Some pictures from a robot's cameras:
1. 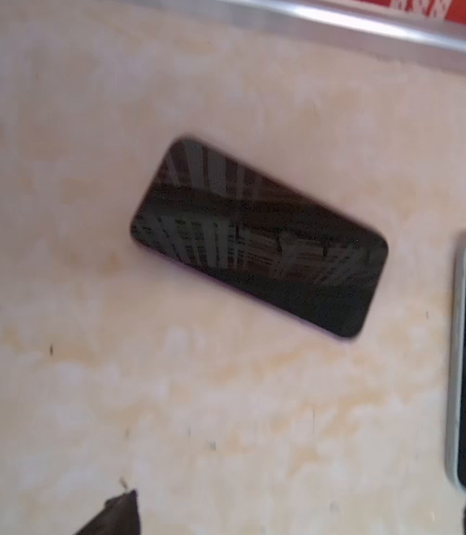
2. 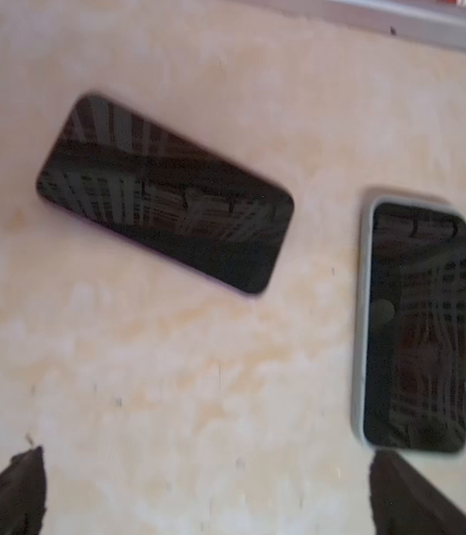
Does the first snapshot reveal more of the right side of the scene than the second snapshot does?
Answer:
no
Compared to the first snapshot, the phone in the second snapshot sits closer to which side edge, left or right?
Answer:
left
